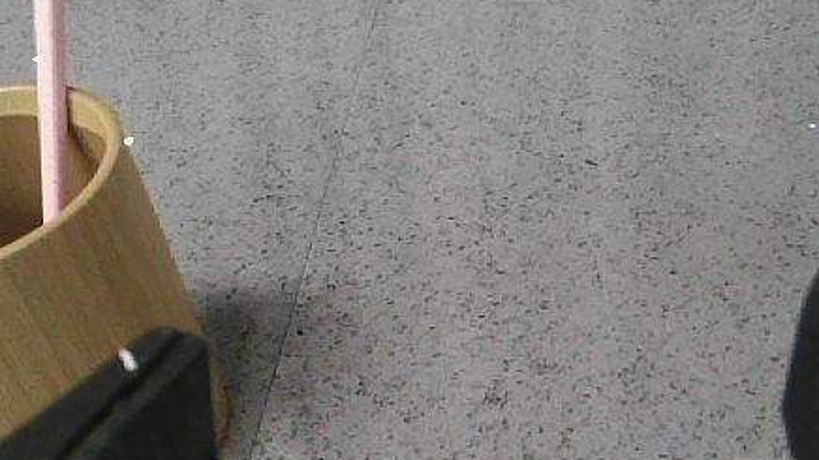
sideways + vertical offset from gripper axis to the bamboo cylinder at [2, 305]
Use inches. You'd move 4.8 in left and 2.0 in down.
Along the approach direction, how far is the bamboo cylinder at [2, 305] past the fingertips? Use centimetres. 10.5 cm ahead.
